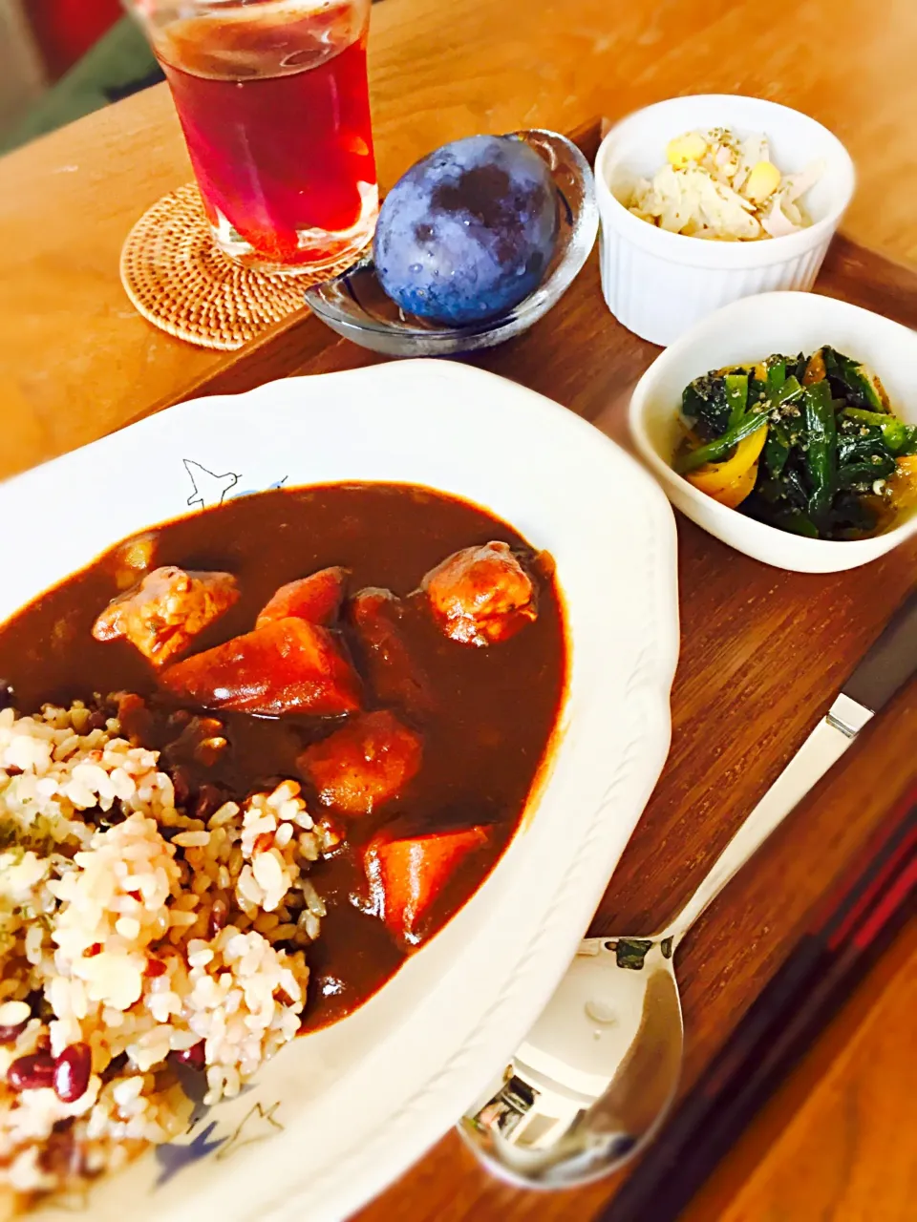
Query: Which one is closer up, the white bowl at x=701, y=265 or the spot at x=519, y=918?
Result: the spot at x=519, y=918
Query: How much more depth does the small glass dish at x=440, y=339 have than the silver spoon at x=620, y=1021?
Result: 9cm
Query: I need to know: is the carrot chunk in curry at x=271, y=673 nearer the camera than the woven rattan coaster is? Reply YES or NO.
Result: YES
Query: Let me check the distance from the carrot chunk in curry at x=271, y=673 to the spot at x=433, y=816.
Result: 5cm
Query: Looking at this photo, would you say the spot at x=433, y=816 is nearer to the camera than the spot at x=506, y=45? Reply YES or NO.
Result: YES
